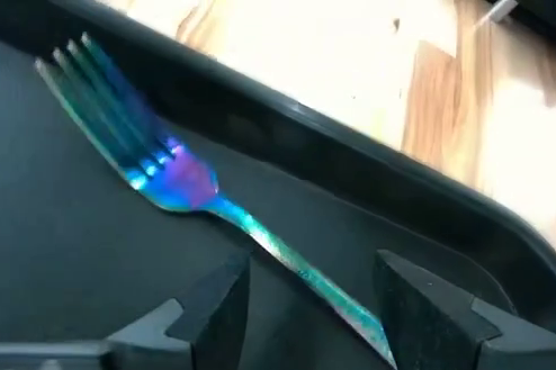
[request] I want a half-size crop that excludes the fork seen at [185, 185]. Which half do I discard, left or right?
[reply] left
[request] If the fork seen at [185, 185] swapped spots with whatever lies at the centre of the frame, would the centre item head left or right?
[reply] left
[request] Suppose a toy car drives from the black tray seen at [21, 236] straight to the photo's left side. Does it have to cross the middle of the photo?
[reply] no
